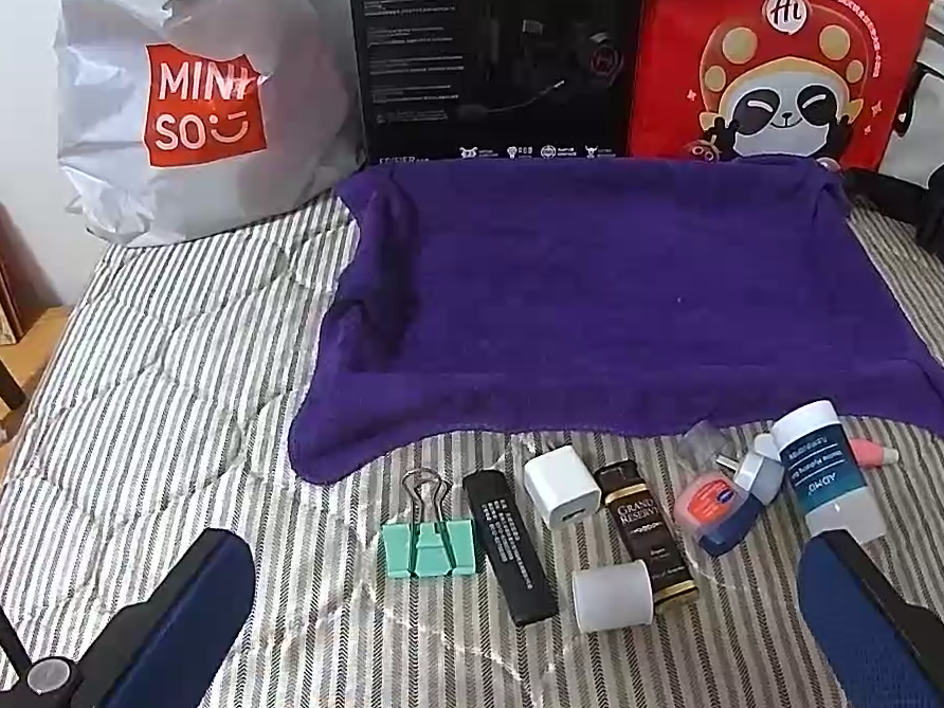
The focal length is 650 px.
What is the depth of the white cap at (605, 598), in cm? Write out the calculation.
True span ≈ 3.2 cm
Edges: (574, 603), (650, 592)
Span in pixels = √((650 − 574)² + (603 − 592)²) = 77 px
Depth = focal length × true span ÷ span in pixels = 650 × 3.2 ÷ 77 = 27.0 cm
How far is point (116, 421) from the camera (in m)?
0.34
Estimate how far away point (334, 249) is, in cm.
45.0
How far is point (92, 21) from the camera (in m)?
0.31
